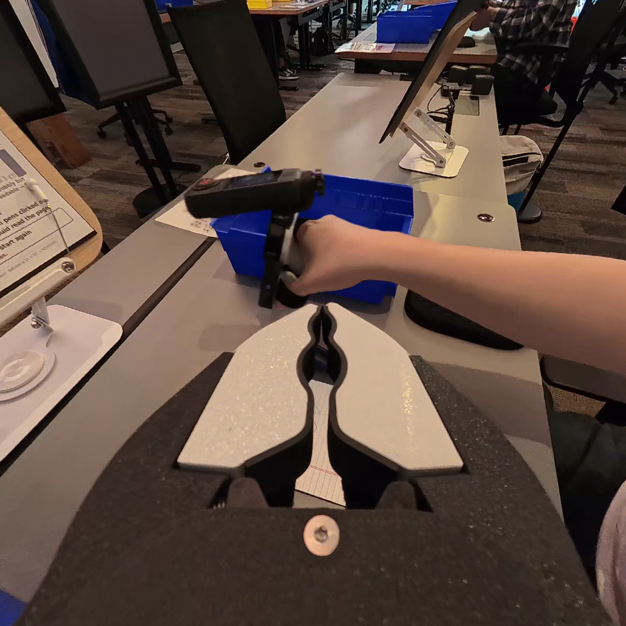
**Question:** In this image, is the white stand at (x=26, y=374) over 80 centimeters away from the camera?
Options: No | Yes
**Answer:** No

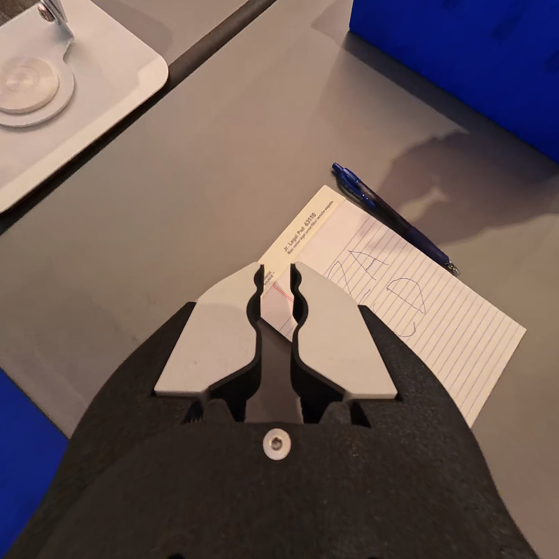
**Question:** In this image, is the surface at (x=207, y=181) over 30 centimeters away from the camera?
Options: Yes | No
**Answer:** No

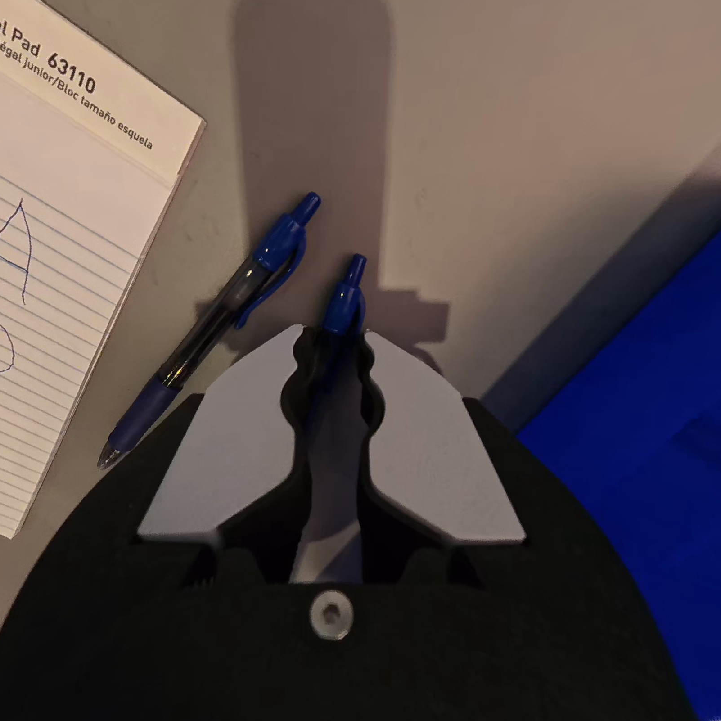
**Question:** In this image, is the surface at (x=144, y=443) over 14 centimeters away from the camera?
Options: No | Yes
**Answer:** No

